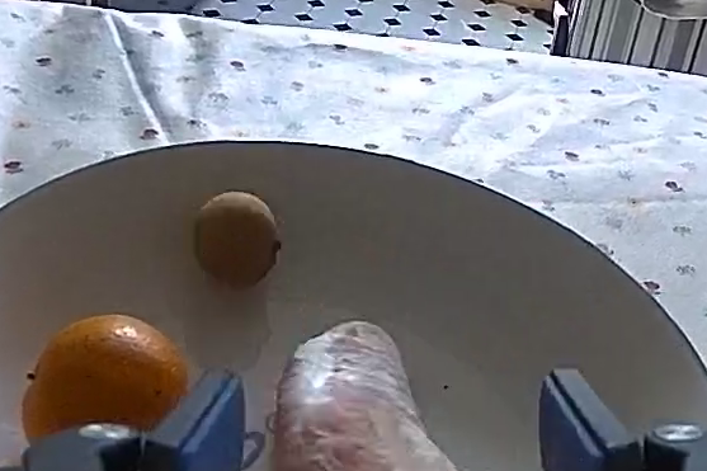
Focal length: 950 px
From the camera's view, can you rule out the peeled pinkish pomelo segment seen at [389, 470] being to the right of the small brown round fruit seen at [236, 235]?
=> No
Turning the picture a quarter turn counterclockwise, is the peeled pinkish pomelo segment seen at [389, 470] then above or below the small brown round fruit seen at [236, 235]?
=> Above
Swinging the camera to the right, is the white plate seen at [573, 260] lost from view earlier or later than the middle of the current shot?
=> Later
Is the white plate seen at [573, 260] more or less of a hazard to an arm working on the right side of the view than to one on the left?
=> More
